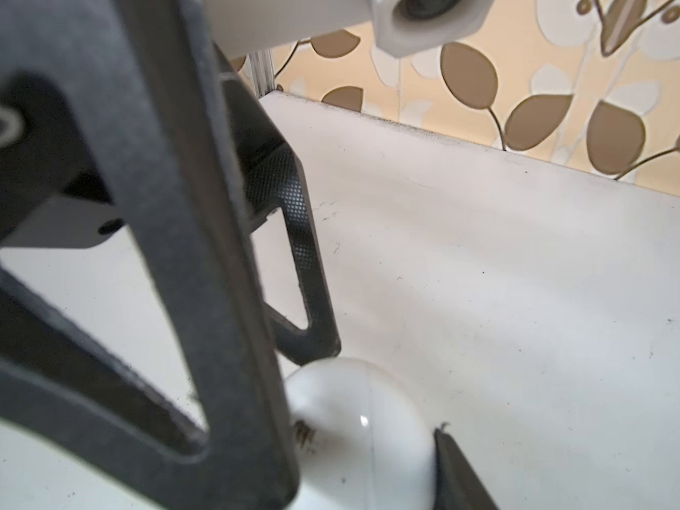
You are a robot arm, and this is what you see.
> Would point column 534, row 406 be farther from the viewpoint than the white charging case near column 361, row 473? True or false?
true
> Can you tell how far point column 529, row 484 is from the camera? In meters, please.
about 0.241 meters
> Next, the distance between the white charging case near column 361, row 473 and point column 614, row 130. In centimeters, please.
about 59.4 centimeters
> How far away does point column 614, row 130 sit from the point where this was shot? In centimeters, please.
about 48.5 centimeters
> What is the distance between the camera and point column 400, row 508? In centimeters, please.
about 7.9 centimeters
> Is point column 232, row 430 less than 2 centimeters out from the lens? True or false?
false
